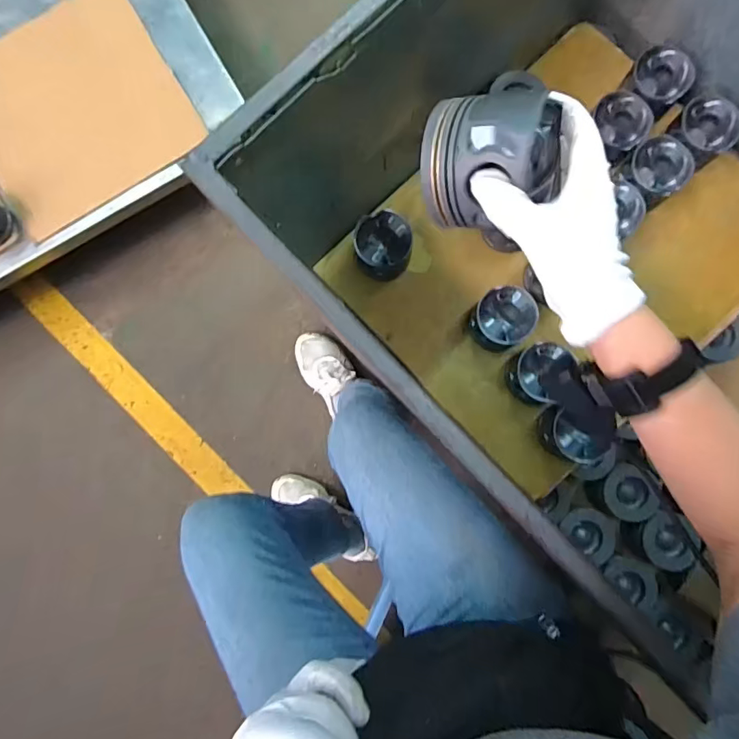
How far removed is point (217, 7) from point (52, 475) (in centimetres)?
116.8

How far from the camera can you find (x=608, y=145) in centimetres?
74.3

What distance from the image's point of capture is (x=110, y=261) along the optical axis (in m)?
1.121

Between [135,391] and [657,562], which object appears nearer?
[657,562]

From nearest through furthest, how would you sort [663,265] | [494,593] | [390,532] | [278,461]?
1. [494,593]
2. [390,532]
3. [663,265]
4. [278,461]

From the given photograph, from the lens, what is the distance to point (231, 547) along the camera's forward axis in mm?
572

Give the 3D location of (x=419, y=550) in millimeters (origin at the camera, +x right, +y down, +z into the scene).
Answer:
(52, 191, 514)

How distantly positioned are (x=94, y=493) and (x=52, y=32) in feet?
3.289

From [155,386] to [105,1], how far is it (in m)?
0.793

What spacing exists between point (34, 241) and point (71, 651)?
2.995 feet

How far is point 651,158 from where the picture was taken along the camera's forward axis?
2.457ft

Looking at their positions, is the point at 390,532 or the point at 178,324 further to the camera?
the point at 178,324

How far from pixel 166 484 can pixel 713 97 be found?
1.328 m

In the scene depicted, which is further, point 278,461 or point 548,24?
point 278,461

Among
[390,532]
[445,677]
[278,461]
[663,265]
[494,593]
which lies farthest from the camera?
[278,461]

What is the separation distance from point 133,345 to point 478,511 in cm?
91.2

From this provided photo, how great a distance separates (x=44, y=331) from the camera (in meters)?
1.157

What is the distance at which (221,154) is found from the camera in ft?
1.432

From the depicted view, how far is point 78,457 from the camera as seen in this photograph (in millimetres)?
1184

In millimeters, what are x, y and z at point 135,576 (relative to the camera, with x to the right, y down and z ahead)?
(-569, 504, 1184)

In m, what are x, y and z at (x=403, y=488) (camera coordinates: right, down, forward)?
(0.037, 0.130, 0.531)

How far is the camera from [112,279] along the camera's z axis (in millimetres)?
1127

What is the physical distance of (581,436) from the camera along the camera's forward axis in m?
0.721
